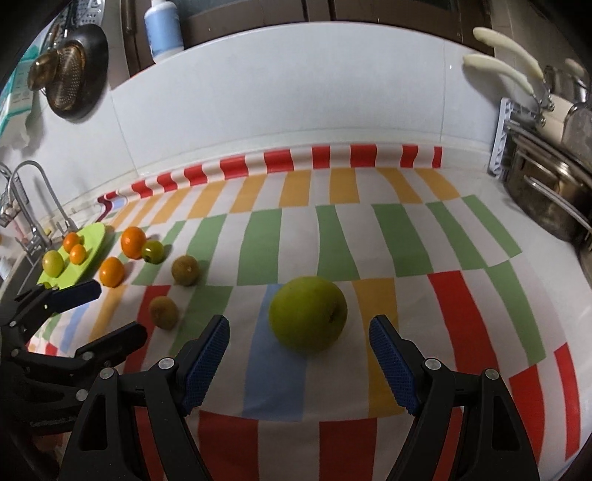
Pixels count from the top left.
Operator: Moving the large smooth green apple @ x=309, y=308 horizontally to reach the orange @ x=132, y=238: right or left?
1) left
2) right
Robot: 1)
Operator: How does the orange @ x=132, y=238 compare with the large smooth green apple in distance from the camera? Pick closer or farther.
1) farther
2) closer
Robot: 1)
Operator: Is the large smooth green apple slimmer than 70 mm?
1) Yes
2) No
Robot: 1)
